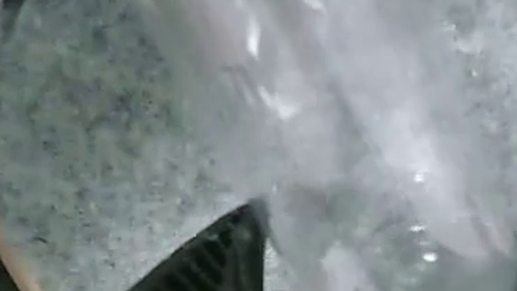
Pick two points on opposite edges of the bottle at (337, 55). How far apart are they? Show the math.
Actual size ≈ 5.5 cm
Opposite edges: (191, 130), (422, 13)
Size in the image = √((422 - 191)² + (130 - 13)²) = 259 px
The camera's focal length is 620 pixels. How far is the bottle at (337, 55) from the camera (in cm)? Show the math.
Depth = focal length · actual size / size in the image = 620 · 5.5 / 259 = 13.2 cm
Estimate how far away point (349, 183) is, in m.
0.138
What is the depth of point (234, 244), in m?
0.121
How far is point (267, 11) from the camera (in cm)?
12.7
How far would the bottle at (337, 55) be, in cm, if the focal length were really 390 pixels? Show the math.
Depth = focal length · actual size / size in the image = 390 · 5.5 / 259 = 8.3 cm
